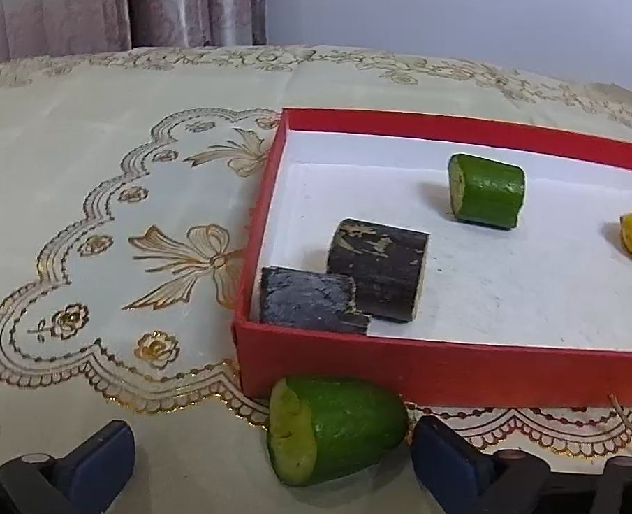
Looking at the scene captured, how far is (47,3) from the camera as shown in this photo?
0.692 meters

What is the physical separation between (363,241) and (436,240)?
0.073 meters

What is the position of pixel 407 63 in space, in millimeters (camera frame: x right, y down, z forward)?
(100, -208, 529)

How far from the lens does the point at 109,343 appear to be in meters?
0.187

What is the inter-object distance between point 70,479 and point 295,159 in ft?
0.801

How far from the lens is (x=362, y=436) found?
0.137m

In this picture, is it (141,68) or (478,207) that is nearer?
(478,207)

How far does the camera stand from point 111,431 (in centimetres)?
11.8

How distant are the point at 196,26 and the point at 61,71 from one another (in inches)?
18.29

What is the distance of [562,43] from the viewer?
1035 mm

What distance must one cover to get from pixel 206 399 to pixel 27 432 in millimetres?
64

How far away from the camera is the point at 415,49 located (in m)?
1.170

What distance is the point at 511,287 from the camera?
0.223 meters

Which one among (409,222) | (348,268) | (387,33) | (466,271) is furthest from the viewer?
(387,33)

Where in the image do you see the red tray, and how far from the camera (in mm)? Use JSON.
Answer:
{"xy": [522, 373], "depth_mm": 154}

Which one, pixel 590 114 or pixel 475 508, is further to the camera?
pixel 590 114

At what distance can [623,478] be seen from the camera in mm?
79

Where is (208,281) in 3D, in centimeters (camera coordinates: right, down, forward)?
(-4.6, 1.0, 22.1)
